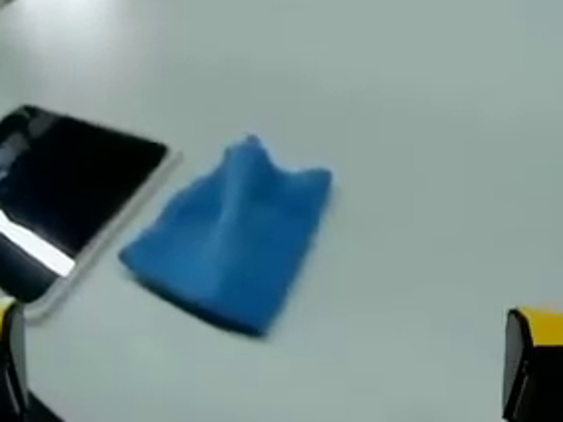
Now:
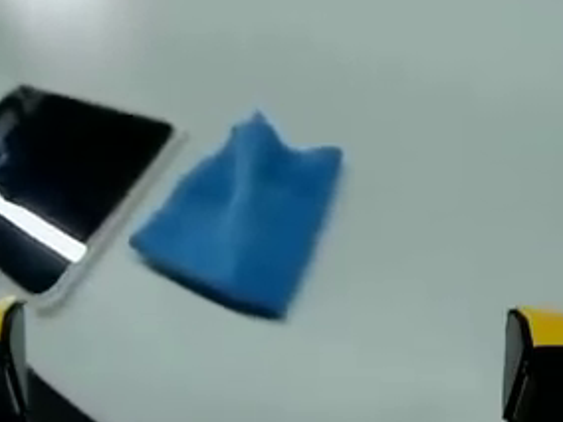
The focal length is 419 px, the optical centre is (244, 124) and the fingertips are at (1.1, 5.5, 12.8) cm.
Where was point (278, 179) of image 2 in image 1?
[267, 200]
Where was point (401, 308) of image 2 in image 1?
[388, 328]
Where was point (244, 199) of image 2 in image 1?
[233, 218]
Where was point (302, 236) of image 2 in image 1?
[290, 256]
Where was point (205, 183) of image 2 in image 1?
[195, 202]
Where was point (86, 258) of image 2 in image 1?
[74, 273]
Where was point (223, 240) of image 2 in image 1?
[210, 258]
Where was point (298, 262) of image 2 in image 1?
[285, 281]
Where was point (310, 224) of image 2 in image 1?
[298, 244]
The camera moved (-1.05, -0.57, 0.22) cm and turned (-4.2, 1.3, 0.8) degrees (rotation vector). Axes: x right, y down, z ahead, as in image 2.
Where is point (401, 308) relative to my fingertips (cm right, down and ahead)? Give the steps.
In image 1: (388, 328)
Lens distortion: significant, but it mostly cancels in the depth
Corrected for the turn = (388, 328) rotated by (4.2, -1.3, -0.8) degrees = (376, 288)
Parallax in x = 376 - 401 = -25 px
Pixels from centre = 376 - 244 = 132 px
Depth = (focal length * move right - pixels from centre * move ahead) / parallax = (419 * (-1.05) - 132 * 0.22) / (-25) = (-439.95 - 29.04) / (-25) = -468.99 / (-25) = 18.8 cm
Right of the camera ~ 8.0 cm
Down from the camera ~ 9.3 cm
Offset = (right, down, depth) - fingertips = (8.0, 9.3, 18.8) - (1.1, 5.5, 12.8) = (6.9, 3.8, 6.0) cm
Would closing now pinch that exact spot? no
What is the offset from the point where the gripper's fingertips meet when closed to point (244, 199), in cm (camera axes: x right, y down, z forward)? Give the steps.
In image 1: (233, 218)
Lens distortion: small
Corrected for the turn = (233, 218) rotated by (4.2, -1.3, -0.8) degrees = (225, 186)
Parallax in x = 225 - 244 = -19 px
Pixels from centre = 225 - 244 = -19 px
Depth = (focal length * move right - pixels from centre * move ahead) / parallax = (419 * (-1.05) - (-19) * 0.22) / (-19) = (-439.95 - (-4.18)) / (-19) = -435.77 / (-19) = 22.9 cm
Right of the camera = (x - centre x) * depth / focal length = (244 - 244) * 22.9 / 419 = 0.0 cm
Down from the camera = (y - centre y) * depth / focal length = (199 - 124) * 22.9 / 419 = 4.1 cm
Offset = (right, down, depth) - fingertips = (0.0, 4.1, 22.9) - (1.1, 5.5, 12.8) = (-1.1, -1.4, 10.1) cm
Would closing now pinch that exact spot? no
